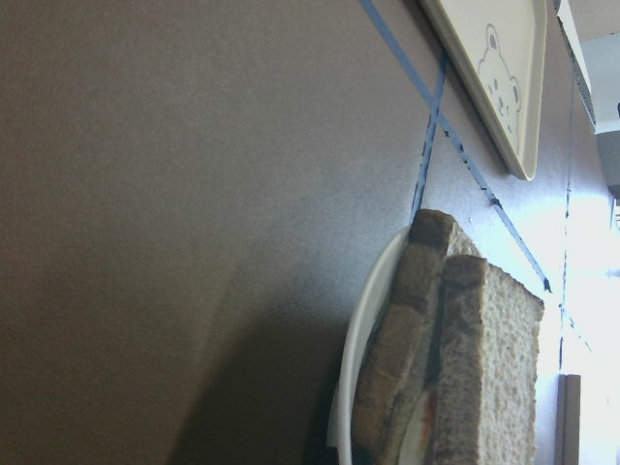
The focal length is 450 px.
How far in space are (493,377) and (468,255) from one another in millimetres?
47

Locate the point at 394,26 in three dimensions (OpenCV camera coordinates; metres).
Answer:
(0.048, -0.119, 0.257)

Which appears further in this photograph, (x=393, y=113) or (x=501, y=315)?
(x=393, y=113)

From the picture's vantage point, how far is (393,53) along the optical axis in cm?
25.5

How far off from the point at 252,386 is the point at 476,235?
0.24m

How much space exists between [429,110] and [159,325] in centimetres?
22.3

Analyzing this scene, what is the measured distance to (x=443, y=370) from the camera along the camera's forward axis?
0.16m

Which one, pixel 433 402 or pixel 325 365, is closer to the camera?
pixel 433 402

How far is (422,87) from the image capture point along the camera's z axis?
0.28 meters

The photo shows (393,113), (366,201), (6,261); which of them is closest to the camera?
(6,261)

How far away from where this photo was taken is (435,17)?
0.945 ft

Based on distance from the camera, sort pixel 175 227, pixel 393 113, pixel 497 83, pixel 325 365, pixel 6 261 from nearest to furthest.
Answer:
pixel 6 261 < pixel 175 227 < pixel 325 365 < pixel 393 113 < pixel 497 83

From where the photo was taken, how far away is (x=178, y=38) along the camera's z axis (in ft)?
0.47

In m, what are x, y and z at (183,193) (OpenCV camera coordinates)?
(-0.040, -0.013, 0.142)

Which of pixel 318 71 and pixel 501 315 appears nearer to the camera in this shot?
pixel 501 315

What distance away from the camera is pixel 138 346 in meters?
0.13

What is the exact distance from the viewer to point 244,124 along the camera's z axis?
164 millimetres

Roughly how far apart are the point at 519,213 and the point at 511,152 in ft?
0.24

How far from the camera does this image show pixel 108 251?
0.12 metres

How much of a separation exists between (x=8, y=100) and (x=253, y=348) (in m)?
0.10

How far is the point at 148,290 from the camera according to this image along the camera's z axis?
0.430 feet

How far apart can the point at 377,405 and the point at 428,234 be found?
0.07 m

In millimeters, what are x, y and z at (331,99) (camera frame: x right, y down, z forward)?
(10, -62, 206)
